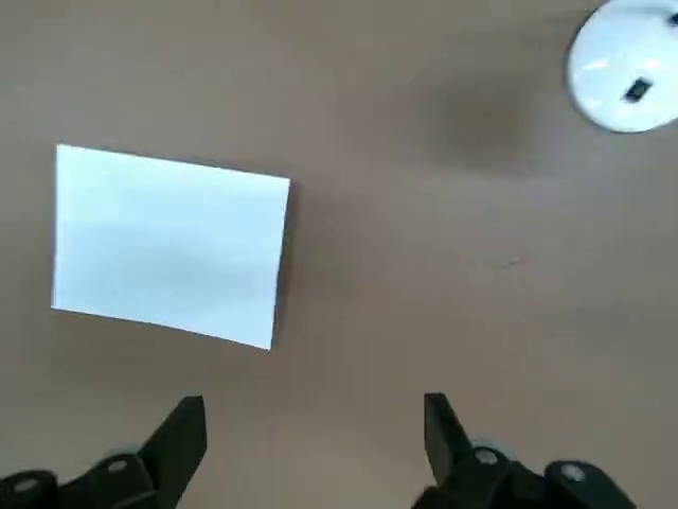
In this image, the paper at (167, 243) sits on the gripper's left.
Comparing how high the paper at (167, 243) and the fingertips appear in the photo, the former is higher.
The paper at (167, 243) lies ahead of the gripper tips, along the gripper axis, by 35 cm.
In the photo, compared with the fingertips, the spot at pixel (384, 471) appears lower.
